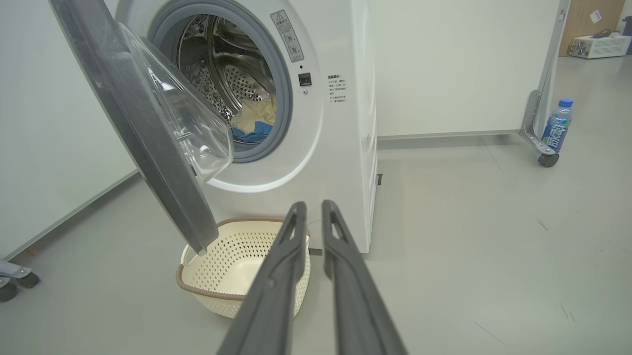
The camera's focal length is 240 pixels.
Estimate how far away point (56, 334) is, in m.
0.623
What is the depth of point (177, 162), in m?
0.250
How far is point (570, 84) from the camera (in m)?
1.497
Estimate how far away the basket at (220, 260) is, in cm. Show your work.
Real span ≈ 23.5 cm
Edges: (200, 301), (242, 218)
Apparent span = √((242 - 200)² + (301 - 218)²) = 93 px
Depth = focal length · real span / apparent span = 240 · 23.5 / 93 = 60.6 cm
